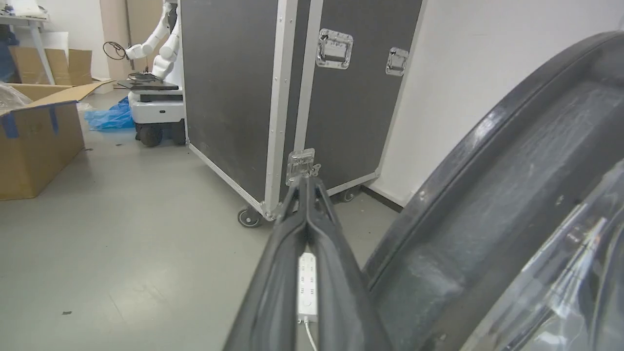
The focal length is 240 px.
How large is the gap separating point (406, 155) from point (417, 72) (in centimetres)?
38.7

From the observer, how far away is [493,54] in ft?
2.766

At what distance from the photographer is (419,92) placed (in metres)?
1.074

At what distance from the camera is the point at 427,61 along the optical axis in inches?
40.35

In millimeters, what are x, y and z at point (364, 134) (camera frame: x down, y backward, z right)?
(-153, -1045, 242)

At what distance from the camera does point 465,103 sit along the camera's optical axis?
941 millimetres

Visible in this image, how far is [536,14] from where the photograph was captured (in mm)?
720

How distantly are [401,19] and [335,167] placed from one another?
2.079ft

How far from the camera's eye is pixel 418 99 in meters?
1.086

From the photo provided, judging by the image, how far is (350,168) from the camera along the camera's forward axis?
107.8cm

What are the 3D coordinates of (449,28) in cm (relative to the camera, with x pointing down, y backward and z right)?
(-57.3, -93.5, 56.4)

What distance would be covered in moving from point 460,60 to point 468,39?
3.12 inches

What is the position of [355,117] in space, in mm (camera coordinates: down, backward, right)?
(-207, -940, 182)

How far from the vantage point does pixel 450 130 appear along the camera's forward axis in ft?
3.295

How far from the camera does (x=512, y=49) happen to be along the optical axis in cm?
80.0

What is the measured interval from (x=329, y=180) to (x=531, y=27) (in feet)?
2.867

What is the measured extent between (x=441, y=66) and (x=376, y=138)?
0.399 meters

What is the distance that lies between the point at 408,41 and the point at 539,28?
0.434 metres
